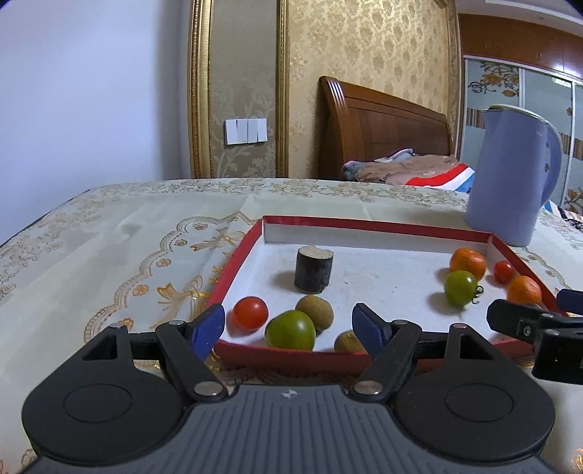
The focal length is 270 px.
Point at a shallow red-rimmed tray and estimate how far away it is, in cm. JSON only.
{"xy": [391, 267], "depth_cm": 28.5}
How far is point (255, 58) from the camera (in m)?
0.819
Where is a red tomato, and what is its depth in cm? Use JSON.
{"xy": [250, 315], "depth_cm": 19.2}
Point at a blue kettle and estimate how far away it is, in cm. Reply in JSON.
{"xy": [517, 171], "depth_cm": 31.3}
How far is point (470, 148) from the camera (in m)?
2.815
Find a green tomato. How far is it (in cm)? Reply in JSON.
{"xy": [292, 330], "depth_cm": 16.8}
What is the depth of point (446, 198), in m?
0.549
